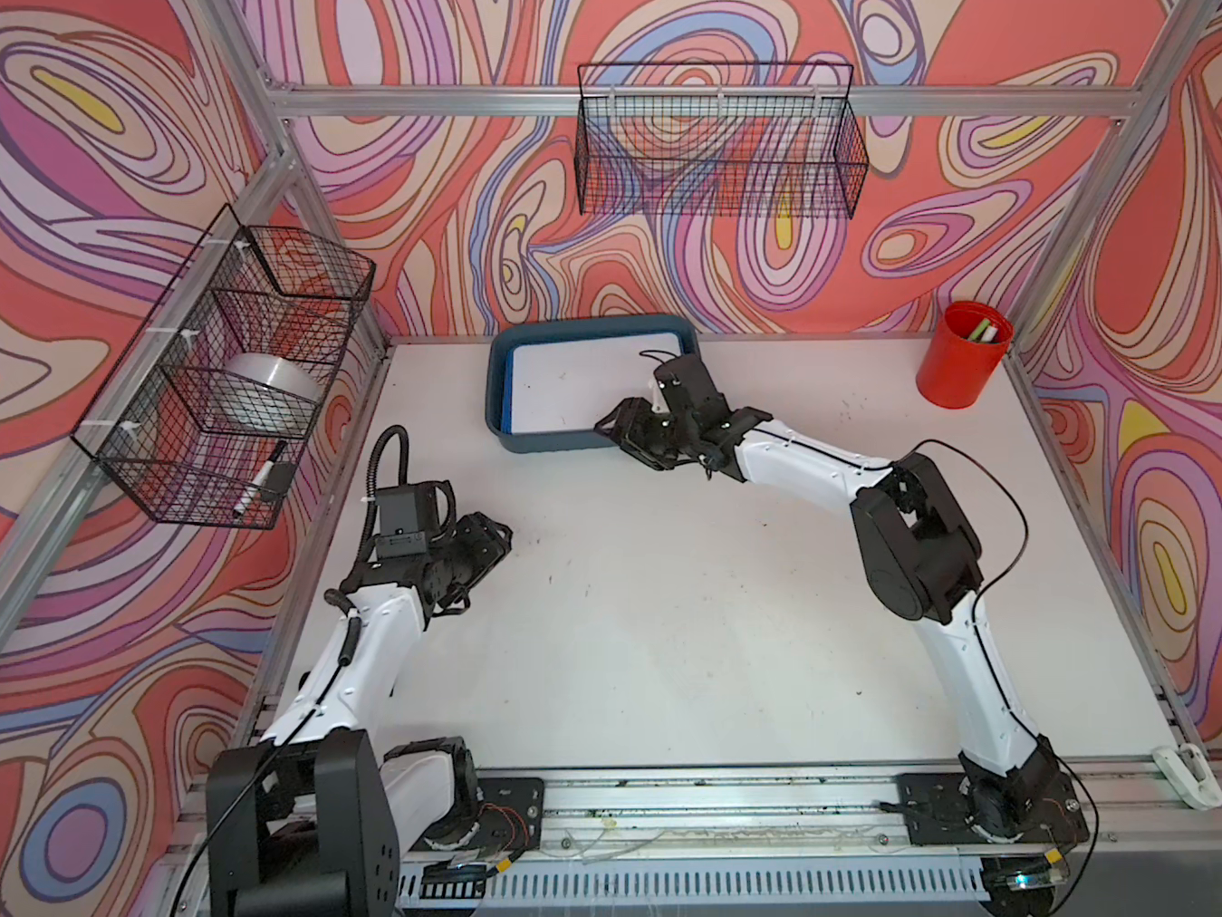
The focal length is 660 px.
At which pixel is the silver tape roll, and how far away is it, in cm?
(281, 389), 70.8 cm
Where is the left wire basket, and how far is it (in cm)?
(214, 398), 71.6 cm
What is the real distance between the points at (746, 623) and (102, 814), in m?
0.71
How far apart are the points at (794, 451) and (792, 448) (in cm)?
0.5
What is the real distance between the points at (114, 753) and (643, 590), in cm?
58.7
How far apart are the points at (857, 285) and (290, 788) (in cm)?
105.9
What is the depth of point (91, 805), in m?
0.64
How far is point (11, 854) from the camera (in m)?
0.56
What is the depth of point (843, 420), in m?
1.11
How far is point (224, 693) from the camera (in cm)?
83.1
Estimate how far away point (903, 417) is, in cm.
112.0
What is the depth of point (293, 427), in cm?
76.0
